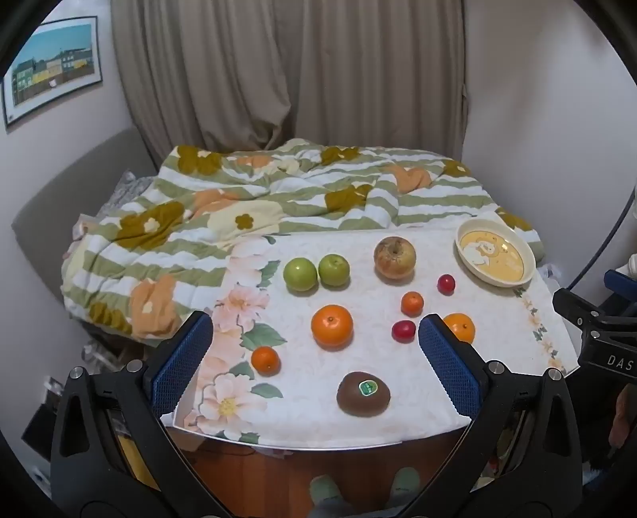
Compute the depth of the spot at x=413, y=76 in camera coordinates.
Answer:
It's 114.2 centimeters away.
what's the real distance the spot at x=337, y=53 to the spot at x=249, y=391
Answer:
That's roughly 154.3 centimeters.
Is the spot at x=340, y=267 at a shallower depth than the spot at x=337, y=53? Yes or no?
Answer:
Yes.
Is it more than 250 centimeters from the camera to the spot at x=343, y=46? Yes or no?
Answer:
No.
